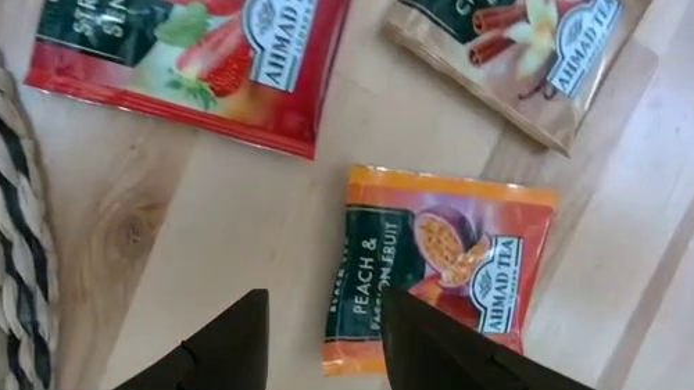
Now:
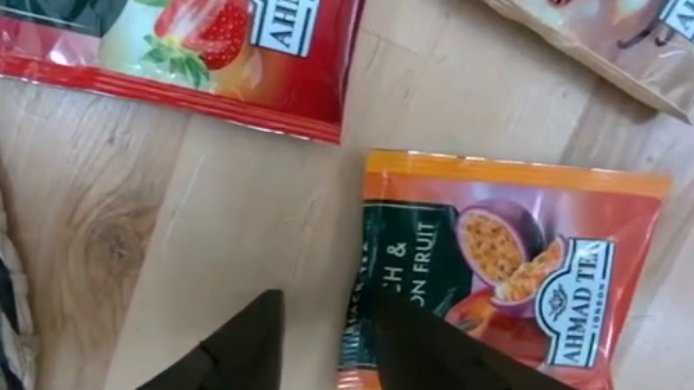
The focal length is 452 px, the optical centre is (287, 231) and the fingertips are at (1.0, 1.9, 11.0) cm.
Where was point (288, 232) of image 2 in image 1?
[270, 227]
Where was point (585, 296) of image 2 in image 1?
[503, 279]
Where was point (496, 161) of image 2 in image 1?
[440, 177]
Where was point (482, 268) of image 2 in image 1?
[432, 258]
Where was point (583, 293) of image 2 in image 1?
[502, 277]
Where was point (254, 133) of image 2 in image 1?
[248, 148]
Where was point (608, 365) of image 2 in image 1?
[520, 331]
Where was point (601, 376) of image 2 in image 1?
[515, 340]
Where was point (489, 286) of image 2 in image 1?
[437, 272]
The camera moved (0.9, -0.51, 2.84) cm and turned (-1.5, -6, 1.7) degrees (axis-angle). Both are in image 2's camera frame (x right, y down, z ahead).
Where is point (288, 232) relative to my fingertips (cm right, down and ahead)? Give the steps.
Match in image 1: (270, 227)
Lens distortion: small
With the camera's turn undone = (270, 227) rotated by (1.5, 6, -1.7) degrees = (317, 215)
Disparity in x = 317 - 288 = 29 px
Pixels from centre = 317 - 287 = 30 px
Depth = (focal length · move right - pixels from centre · move ahead) / disparity = (452 · 0.9 - 30 · 2.84) / 29 = (406.8 - 85.2) / 29 = 321.6 / 29 = 11.1 cm
Right of the camera = (x - centre x) · depth / focal length = (288 - 287) · 11.1 / 452 = 0.0 cm
Down from the camera = (y - centre y) · depth / focal length = (232 - 231) · 11.1 / 452 = 0.0 cm
Offset = (right, down, depth) - fingertips = (0.0, 0.0, 11.1) - (1.0, 1.9, 11.0) = (-1.0, -1.9, 0.1) cm
Between the fingers? maybe
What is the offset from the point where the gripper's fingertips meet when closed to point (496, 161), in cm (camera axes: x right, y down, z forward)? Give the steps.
Match in image 1: (440, 177)
Lens distortion: small, but the shift is too small to rely on once the turn is undone
Depth ≈ 10.6 cm
Right of the camera = (x - centre x) · depth / focal length = (496 - 287) · 10.6 / 452 = 4.9 cm
Down from the camera = (y - centre y) · depth / focal length = (161 - 231) · 10.6 / 452 = -1.6 cm
Offset = (right, down, depth) - fingertips = (4.9, -1.6, 10.6) - (1.0, 1.9, 11.0) = (3.9, -3.5, -0.4) cm
Between the fingers? no
